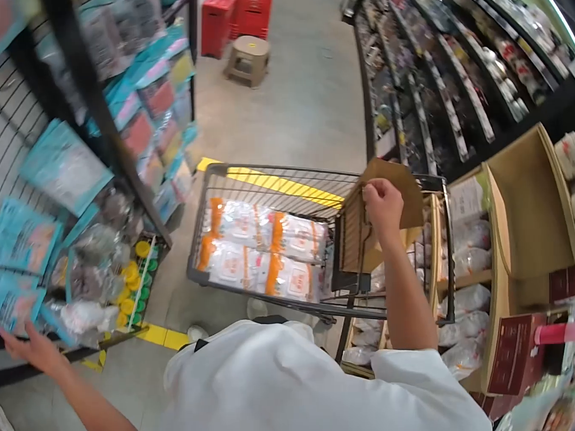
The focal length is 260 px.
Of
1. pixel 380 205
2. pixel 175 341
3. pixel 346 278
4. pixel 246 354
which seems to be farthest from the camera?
pixel 175 341

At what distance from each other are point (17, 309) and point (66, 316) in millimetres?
146

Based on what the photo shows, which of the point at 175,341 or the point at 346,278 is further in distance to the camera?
the point at 175,341

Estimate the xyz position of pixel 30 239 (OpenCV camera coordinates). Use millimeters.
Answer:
(-467, 42, 305)

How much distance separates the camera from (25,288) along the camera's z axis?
0.970 feet

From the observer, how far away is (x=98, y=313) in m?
0.48

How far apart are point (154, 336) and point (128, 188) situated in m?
0.91

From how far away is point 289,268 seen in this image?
3.142 feet

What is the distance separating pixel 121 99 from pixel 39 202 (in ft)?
1.00

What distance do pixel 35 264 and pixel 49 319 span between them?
0.455ft

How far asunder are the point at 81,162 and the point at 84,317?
355 mm

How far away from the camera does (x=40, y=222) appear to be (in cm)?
33.0

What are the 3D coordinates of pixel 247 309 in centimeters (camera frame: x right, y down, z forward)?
(-19.3, 47.9, 125.5)

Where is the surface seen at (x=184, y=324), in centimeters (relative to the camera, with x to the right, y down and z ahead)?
(-50.2, 55.3, 115.8)

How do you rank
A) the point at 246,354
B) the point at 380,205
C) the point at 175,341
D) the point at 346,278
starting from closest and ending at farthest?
1. the point at 246,354
2. the point at 380,205
3. the point at 346,278
4. the point at 175,341

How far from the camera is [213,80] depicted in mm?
1709

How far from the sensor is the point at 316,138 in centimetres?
216.1

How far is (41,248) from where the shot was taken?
0.34 meters

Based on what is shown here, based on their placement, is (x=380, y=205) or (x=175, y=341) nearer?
(x=380, y=205)

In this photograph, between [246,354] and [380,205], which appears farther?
[380,205]

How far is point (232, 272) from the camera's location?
0.85 meters

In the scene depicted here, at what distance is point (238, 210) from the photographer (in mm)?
932

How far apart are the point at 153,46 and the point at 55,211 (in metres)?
0.50
